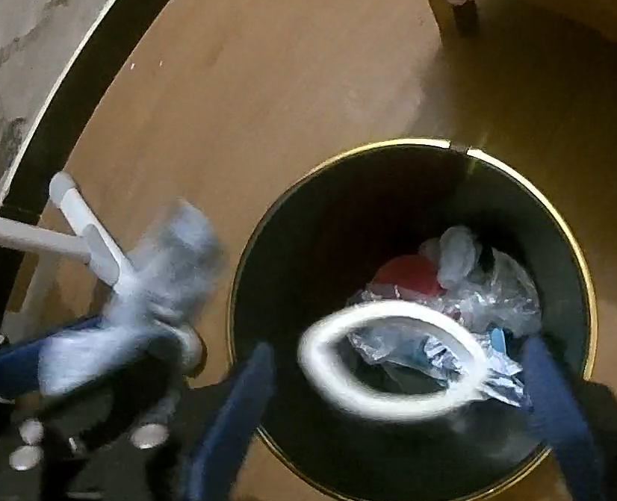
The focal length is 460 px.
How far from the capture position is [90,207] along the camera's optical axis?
803 mm

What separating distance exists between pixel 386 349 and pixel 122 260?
1.506ft

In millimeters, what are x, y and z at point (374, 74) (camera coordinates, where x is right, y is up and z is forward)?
(84, 240, 587)

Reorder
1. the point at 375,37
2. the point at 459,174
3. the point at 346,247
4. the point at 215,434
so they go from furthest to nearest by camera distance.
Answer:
the point at 375,37
the point at 346,247
the point at 459,174
the point at 215,434

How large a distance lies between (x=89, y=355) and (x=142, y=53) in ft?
2.762

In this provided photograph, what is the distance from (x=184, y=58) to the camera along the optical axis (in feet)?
2.490

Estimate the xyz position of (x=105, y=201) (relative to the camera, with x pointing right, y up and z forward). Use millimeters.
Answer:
(-378, 83, 783)

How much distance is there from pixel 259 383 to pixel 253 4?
75.5 centimetres

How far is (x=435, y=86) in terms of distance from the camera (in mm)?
547

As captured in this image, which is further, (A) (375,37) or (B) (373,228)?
(A) (375,37)

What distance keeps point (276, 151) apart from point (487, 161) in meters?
0.410

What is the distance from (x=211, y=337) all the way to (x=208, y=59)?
45.6cm

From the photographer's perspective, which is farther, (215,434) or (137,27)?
(137,27)

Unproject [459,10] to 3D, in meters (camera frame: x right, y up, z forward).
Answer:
(0.180, 0.304, 0.497)

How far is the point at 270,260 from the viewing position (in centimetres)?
34.7

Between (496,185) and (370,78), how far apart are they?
36.0cm

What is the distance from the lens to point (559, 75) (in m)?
0.478

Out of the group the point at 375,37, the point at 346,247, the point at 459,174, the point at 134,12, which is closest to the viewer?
the point at 459,174

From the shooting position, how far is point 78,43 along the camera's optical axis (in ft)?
2.484

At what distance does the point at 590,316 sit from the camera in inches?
8.79

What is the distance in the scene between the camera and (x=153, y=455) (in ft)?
0.254

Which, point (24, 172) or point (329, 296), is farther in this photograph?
point (24, 172)

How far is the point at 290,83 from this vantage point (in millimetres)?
643
